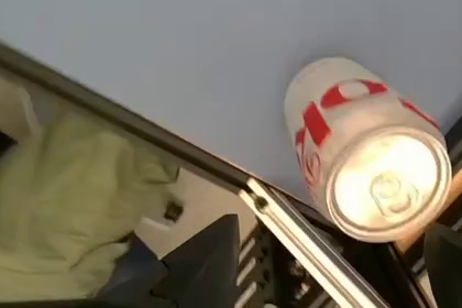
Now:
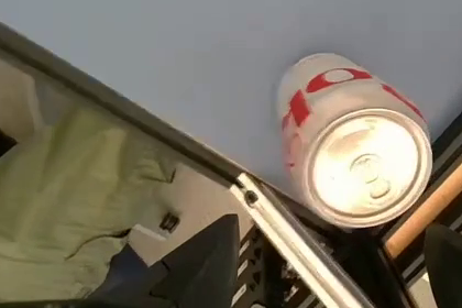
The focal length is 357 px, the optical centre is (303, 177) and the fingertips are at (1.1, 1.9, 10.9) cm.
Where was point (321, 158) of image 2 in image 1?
[341, 177]
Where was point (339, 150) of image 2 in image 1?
[359, 167]
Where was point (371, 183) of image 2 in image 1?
[390, 198]
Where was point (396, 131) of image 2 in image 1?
[416, 147]
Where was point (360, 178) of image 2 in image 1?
[380, 194]
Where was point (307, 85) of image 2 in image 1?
[321, 98]
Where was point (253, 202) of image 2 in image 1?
[263, 208]
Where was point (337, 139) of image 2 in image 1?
[357, 157]
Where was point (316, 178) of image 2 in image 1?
[337, 197]
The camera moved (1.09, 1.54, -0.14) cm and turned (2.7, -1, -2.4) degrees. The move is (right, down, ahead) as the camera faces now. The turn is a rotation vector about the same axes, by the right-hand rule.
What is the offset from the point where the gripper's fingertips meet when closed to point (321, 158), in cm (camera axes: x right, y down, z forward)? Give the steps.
Match in image 1: (341, 177)
Lens distortion: small
Without the rotation = (341, 177) rotated by (-2.7, 1, 2.4) degrees = (347, 196)
Shift in y = 196 - 158 = 38 px
Pixels from centre = 196 - 177 = 19 px
Depth = (focal length × move down - pixels from centre × move ahead) / shift = (357 × 1.54 - 19 × (-0.14)) / 38 = (549.78 - (-2.66)) / 38 = 552.44 / 38 = 14.5 cm
Right of the camera = (x - centre x) × depth / focal length = (321 - 303) × 14.5 / 357 = 0.7 cm
Down from the camera = (y - centre y) × depth / focal length = (158 - 177) × 14.5 / 357 = -0.8 cm
From the fingertips = (right, down, depth) - fingertips = (0.7, -0.8, 14.5) - (1.1, 1.9, 10.9) = (-0.4, -2.7, 3.6) cm
Between the fingers? no
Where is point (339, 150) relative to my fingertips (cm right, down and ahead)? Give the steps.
Match in image 1: (359, 167)
Lens distortion: small
Without the rotation = (359, 167) rotated by (-2.7, 1, 2.4) degrees = (365, 186)
Shift in y = 186 - 150 = 36 px
Pixels from centre = 186 - 177 = 9 px
Depth = (focal length × move down - pixels from centre × move ahead) / shift = (357 × 1.54 - 9 × (-0.14)) / 36 = (549.78 - (-1.26)) / 36 = 551.04 / 36 = 15.3 cm
Right of the camera = (x - centre x) × depth / focal length = (339 - 303) × 15.3 / 357 = 1.5 cm
Down from the camera = (y - centre y) × depth / focal length = (150 - 177) × 15.3 / 357 = -1.2 cm
From the fingertips = (right, down, depth) - fingertips = (1.5, -1.2, 15.3) - (1.1, 1.9, 10.9) = (0.4, -3.1, 4.4) cm
Between the fingers? no
